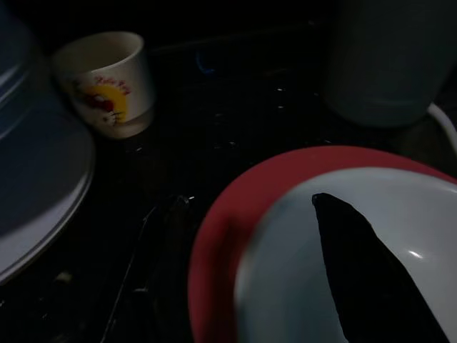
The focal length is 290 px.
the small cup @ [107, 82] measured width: 7.4 cm
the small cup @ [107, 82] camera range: 25.2 cm
